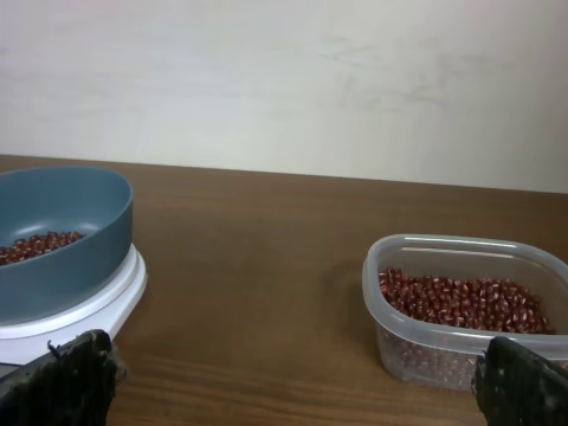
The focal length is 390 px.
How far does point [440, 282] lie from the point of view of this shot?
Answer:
32.0 cm
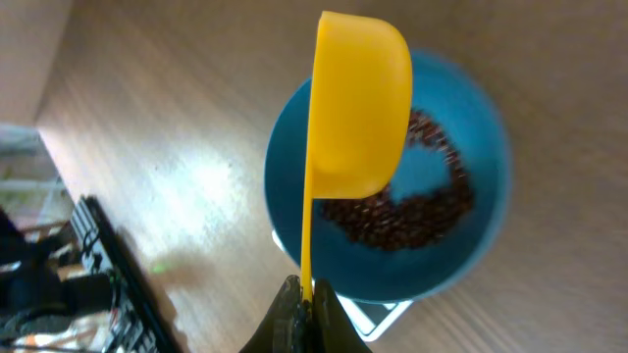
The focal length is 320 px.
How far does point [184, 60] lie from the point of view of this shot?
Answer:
48.7 cm
